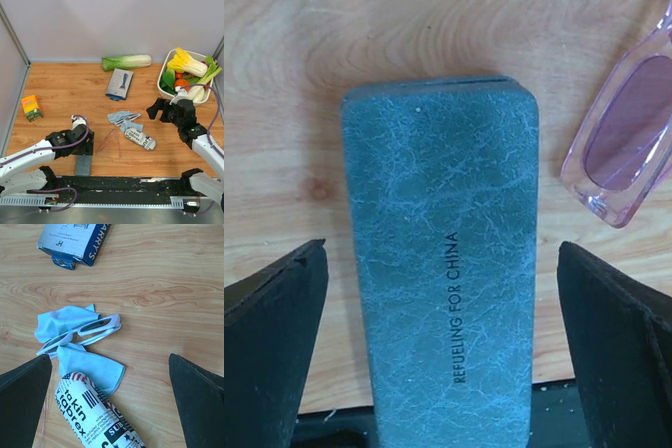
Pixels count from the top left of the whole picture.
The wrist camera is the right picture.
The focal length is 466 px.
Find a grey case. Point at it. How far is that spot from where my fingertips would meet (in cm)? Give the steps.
Where the fingertips would meet: pixel (440, 248), depth ≈ 14.9 cm
Grey case: pixel (443, 256), depth ≈ 16.5 cm
Ahead = object depth - fingertip depth = 16.5 - 14.9 = 1.6 cm
Right of the fingertips ≈ 0.1 cm
Down from the fingertips ≈ 0.5 cm
Distance = √(ahead² + right² + down²) = √(1.6² + 0.1² + 0.5²) = 1.7 cm
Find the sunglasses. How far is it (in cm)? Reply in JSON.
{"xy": [640, 126], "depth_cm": 19.2}
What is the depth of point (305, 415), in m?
0.230
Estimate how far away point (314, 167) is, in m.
0.187
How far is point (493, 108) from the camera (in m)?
0.149
